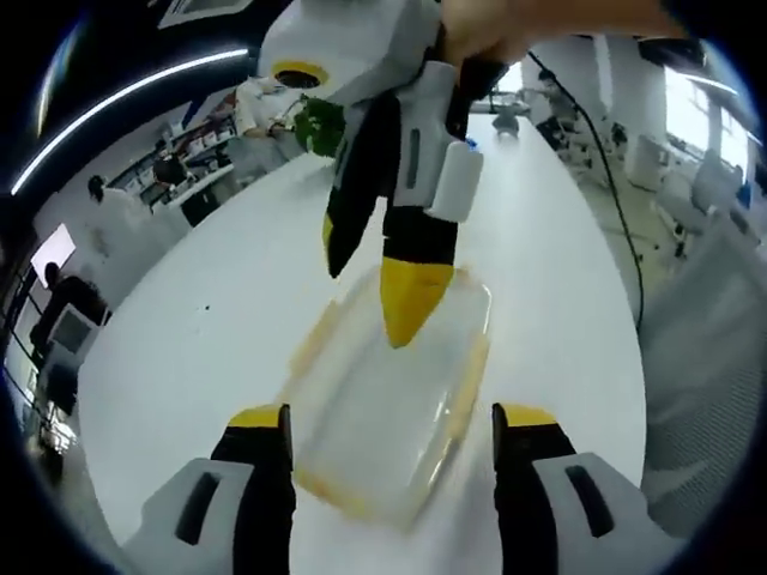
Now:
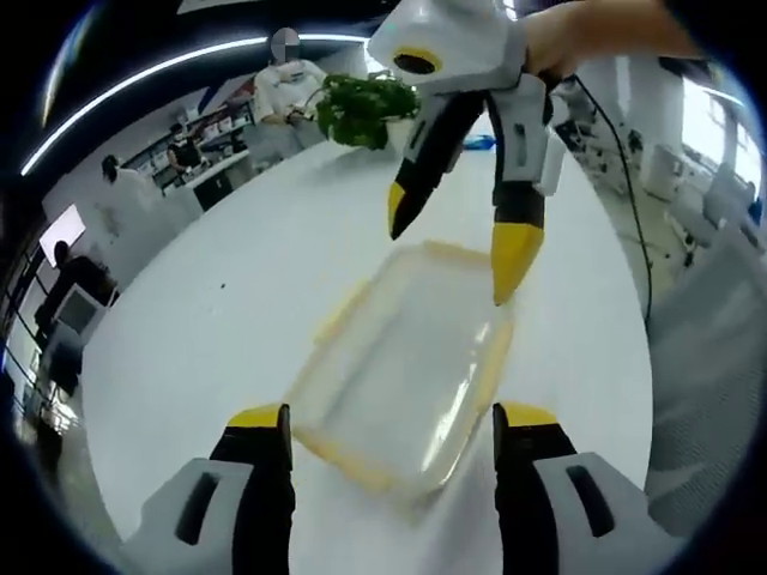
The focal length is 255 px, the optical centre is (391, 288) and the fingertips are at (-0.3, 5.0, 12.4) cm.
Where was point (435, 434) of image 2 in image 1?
[416, 454]
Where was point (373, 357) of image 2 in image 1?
[351, 379]
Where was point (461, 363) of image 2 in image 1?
[440, 377]
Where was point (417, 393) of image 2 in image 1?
[396, 412]
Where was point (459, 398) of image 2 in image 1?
[439, 414]
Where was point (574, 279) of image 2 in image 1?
[556, 279]
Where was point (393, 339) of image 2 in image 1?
[370, 359]
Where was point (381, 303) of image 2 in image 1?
[355, 325]
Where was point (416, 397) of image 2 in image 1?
[395, 416]
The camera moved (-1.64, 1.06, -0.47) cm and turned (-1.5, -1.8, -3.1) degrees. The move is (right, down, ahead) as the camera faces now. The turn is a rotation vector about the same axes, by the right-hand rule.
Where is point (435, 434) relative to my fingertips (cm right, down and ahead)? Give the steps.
Same point in image 1: (416, 454)
Lens distortion: too large to triangulate
Depth by eye: about 17.0 cm
Right of the camera: about 3.4 cm
Down from the camera: about 11.2 cm
From the fingertips = (right, down, depth) - fingertips = (3.4, 11.2, 17.0) - (-0.3, 5.0, 12.4) = (3.7, 6.2, 4.6) cm
Between the fingers? no
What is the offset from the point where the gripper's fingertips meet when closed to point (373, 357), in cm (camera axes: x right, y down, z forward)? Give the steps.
Same point in image 1: (351, 379)
Lens distortion: too large to triangulate
Depth by eye: about 23.0 cm
Right of the camera: about -1.7 cm
Down from the camera: about 6.4 cm
From the fingertips = (right, down, depth) - fingertips = (-1.7, 6.4, 23.0) - (-0.3, 5.0, 12.4) = (-1.4, 1.4, 10.6) cm
Between the fingers? no
